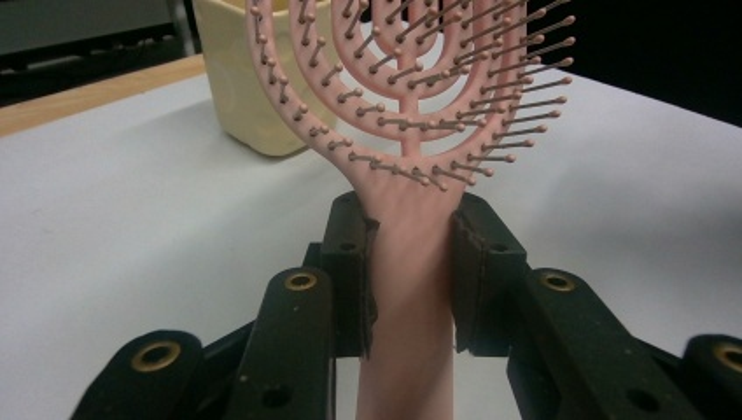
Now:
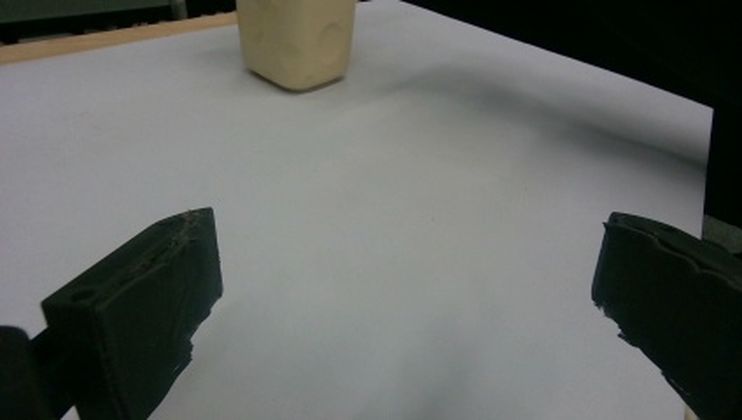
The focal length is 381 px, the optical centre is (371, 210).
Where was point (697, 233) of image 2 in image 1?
out of view
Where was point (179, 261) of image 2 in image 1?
on the gripper
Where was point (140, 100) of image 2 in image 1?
[104, 185]
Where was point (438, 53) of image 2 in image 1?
hidden
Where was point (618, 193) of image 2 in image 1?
[651, 278]
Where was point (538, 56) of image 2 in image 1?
[553, 83]
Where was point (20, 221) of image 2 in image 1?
out of view
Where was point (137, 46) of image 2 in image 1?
[110, 109]
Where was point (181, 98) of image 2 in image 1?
[149, 178]
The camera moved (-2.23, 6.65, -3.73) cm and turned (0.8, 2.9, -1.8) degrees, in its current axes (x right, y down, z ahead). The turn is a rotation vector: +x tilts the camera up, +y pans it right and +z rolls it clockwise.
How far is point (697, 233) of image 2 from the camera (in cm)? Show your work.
Match in image 1: out of view, so can't triangulate
Depth ≈ 27.0 cm
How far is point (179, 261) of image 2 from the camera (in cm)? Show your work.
Match in image 1: it moves with the camera, so can't triangulate
Depth ≈ 7.0 cm
